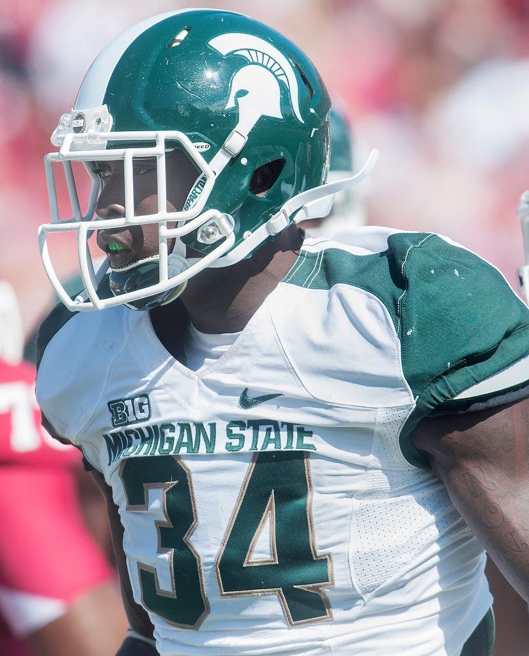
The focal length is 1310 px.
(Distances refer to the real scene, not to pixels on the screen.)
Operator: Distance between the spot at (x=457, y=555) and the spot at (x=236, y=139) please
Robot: Roughly 51.0 centimetres
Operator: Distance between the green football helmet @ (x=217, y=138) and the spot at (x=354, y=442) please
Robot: Roughly 35.6 centimetres
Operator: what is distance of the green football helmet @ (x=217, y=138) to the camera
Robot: Roughly 140.7 centimetres
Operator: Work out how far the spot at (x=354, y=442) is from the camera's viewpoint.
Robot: Roughly 136.0 centimetres
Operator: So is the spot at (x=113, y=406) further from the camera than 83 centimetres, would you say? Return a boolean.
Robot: True
